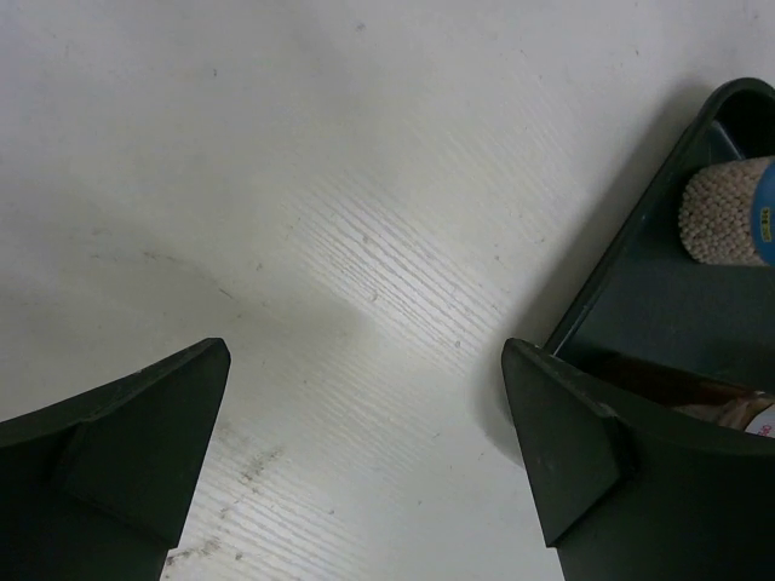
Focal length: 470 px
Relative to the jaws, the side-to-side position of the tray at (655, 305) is 165 mm to the right.
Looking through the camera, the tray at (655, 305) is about 272 mm away.
